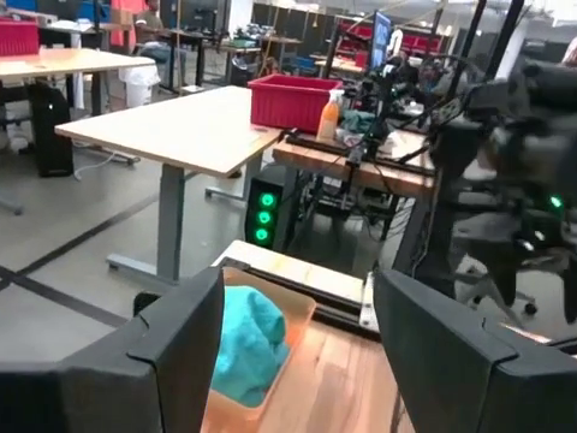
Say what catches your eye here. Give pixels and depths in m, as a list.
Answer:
- orange tray (296, 315): 0.675 m
- turquoise towel (244, 343): 0.514 m

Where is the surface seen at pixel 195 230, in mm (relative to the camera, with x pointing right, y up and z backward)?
(-620, -92, -2556)

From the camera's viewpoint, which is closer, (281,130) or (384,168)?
(384,168)

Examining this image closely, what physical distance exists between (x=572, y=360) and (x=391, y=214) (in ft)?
9.342

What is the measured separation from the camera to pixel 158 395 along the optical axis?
0.183 feet

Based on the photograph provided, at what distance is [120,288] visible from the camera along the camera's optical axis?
1952 mm

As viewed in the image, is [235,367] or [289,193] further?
[289,193]

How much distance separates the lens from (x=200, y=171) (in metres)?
1.376

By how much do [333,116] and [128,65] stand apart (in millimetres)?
2067

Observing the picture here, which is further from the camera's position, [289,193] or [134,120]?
[289,193]

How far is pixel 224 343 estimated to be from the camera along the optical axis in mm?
527

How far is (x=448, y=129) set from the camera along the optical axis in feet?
2.072

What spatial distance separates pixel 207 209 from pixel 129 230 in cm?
60.4

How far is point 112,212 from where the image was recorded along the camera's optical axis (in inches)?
102.99

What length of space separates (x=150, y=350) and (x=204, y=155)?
1.457m

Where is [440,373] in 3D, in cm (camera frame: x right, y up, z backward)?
(2.9, -3.0, -7.5)

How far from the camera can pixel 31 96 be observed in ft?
9.145

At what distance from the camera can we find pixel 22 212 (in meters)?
2.397
